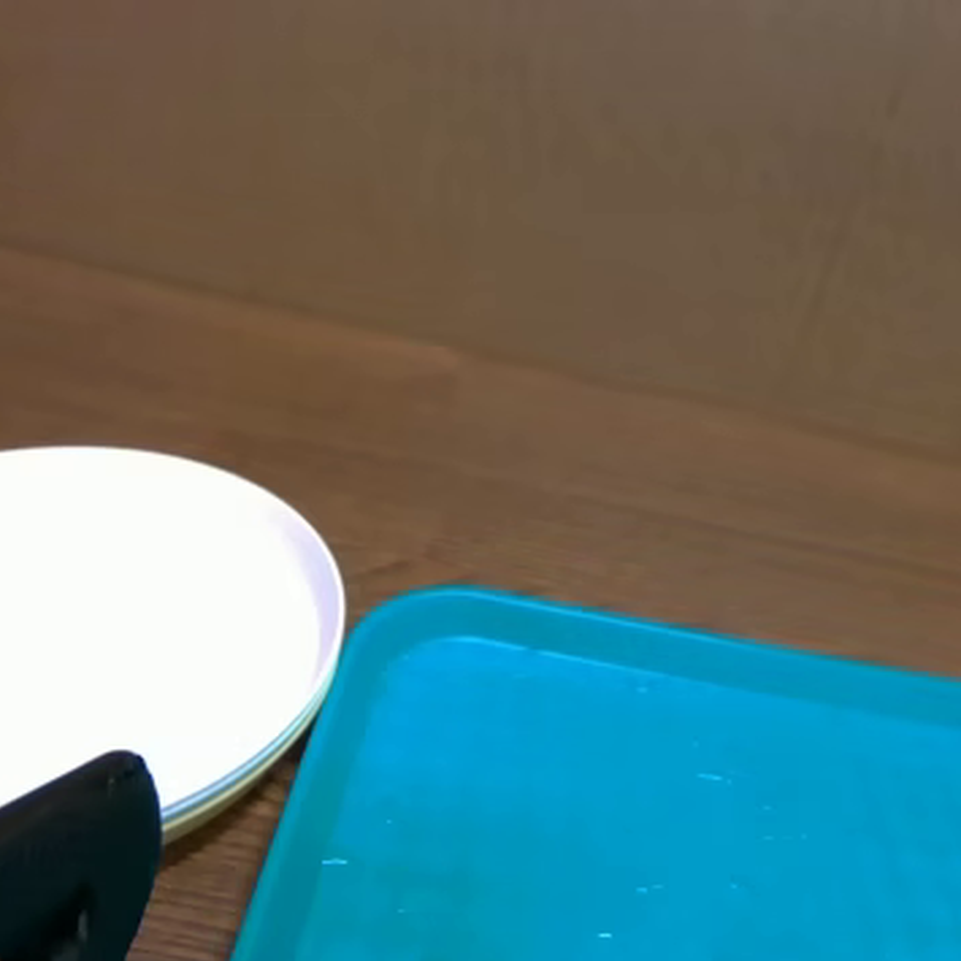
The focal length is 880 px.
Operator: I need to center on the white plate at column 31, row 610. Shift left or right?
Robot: left
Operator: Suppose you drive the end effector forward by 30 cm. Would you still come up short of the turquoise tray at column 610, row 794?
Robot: no
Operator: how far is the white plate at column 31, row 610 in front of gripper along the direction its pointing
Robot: 18.7 cm
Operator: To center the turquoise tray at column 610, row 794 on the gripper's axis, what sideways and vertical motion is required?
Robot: 0.8 cm right, 15.6 cm down
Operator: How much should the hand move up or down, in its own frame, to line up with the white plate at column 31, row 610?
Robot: 10.2 cm down
